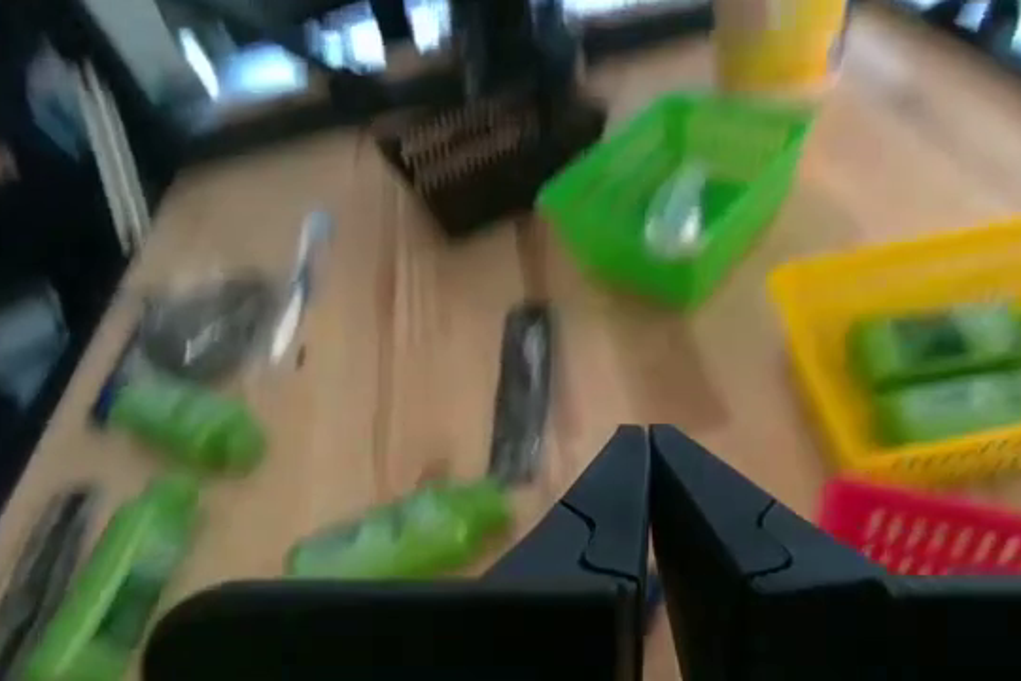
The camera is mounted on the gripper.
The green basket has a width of 16.0 centimeters.
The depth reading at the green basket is 41.6 centimeters.
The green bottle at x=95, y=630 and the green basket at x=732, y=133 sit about 43.1 centimeters from each other.
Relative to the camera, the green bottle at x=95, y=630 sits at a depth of 25.4 centimeters.
